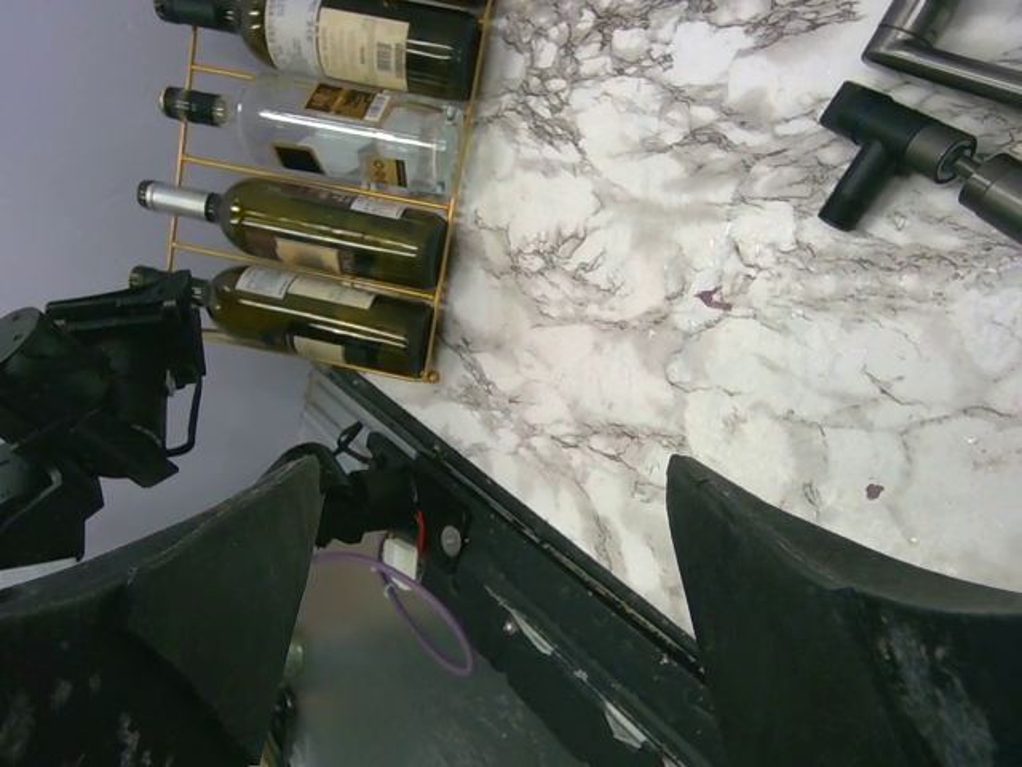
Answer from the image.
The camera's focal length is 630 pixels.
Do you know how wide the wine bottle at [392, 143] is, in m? About 0.077 meters.
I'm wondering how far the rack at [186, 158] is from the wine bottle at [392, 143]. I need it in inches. Close to 8.8 inches.
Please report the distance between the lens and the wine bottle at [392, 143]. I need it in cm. Around 55.1 centimeters.
